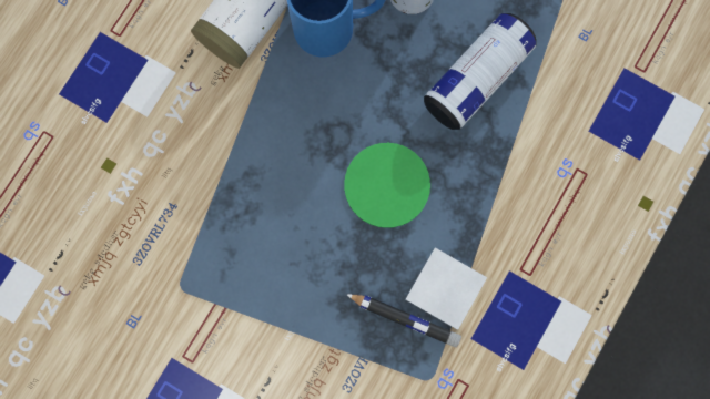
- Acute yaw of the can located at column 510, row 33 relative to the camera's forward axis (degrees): 43 deg
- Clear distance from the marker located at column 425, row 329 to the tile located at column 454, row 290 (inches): 0.2 inches
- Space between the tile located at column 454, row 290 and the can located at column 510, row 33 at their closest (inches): 5.1 inches
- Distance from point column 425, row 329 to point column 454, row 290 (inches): 2.1 inches
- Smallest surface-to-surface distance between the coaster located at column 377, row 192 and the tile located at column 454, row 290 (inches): 1.5 inches
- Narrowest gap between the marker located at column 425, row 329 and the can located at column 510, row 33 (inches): 8.0 inches
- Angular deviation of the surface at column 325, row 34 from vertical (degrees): 0 deg
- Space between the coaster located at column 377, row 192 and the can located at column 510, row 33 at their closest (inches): 1.7 inches
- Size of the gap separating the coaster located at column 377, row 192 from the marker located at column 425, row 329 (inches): 3.0 inches
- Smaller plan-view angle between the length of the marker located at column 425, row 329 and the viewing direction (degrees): 67 deg
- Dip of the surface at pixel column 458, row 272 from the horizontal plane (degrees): 0 deg
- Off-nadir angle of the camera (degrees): 9 deg
